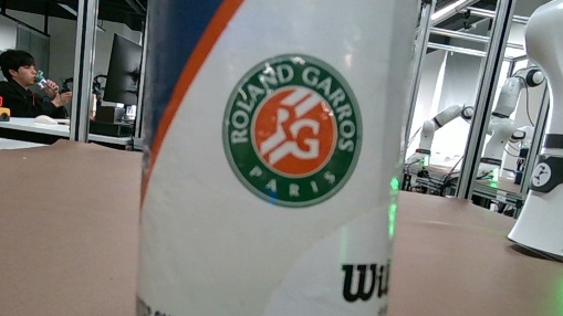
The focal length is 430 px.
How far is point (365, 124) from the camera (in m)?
0.093
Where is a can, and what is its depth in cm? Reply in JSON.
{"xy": [281, 38], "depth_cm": 8.6}
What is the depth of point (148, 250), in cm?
10.0
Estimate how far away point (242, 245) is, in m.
0.090
